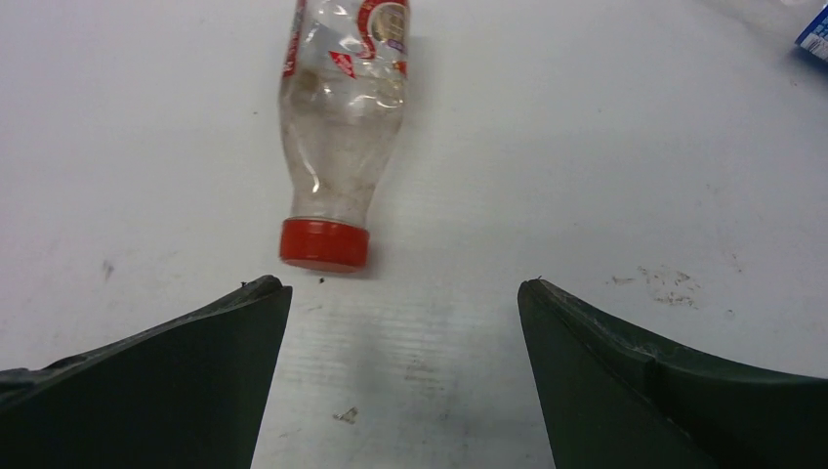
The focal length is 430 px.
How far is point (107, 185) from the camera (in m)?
0.245
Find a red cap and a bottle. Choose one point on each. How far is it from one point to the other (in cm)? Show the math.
Red cap: pixel (323, 244), depth: about 18.2 cm
Bottle: pixel (343, 75), depth: about 19.5 cm
Offset across the image: about 7.8 cm
Depth offset = 19.5 - 18.2 = 1.3 cm
Straight-line distance = sqrt(offset across the image^2 + depth offset^2) = sqrt(7.8^2 + 1.3^2) = 7.9 cm
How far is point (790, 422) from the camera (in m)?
0.048
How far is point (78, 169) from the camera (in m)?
0.251
